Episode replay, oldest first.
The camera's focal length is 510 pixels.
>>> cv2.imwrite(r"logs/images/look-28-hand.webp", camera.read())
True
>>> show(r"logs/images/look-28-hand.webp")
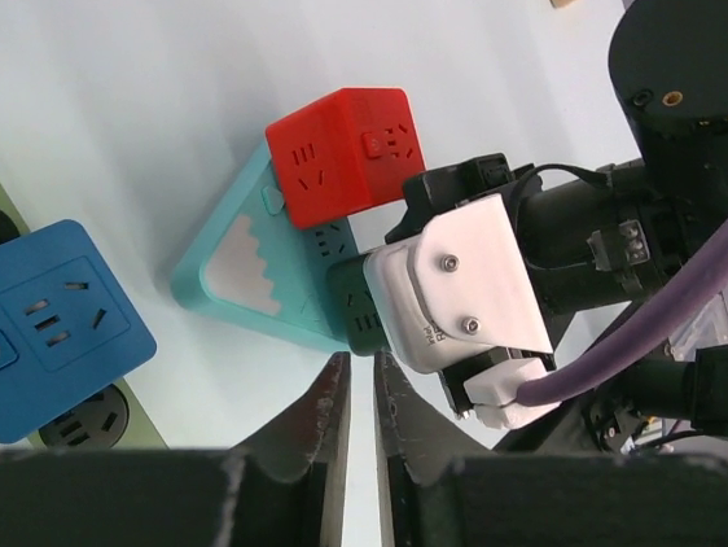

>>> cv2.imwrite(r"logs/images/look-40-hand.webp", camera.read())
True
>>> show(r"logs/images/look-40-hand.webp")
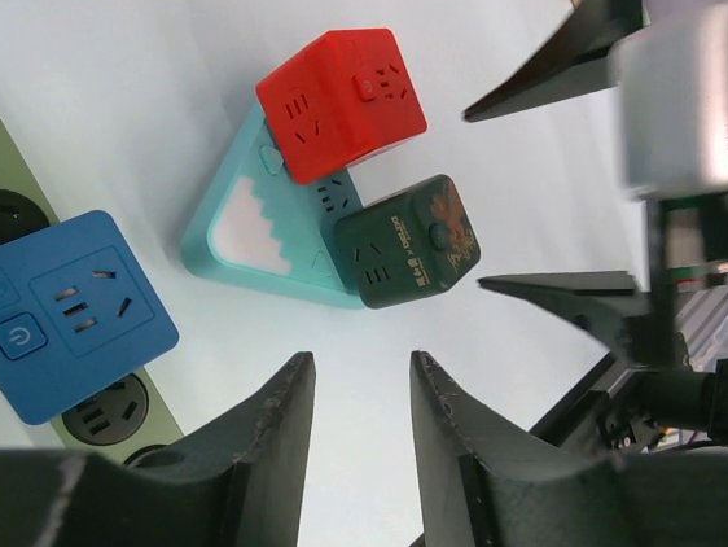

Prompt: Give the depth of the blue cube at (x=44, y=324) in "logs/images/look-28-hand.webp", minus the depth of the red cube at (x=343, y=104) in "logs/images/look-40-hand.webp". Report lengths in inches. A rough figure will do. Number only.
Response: -3

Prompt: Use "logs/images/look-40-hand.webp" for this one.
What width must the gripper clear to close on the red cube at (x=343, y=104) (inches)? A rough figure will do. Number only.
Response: 3

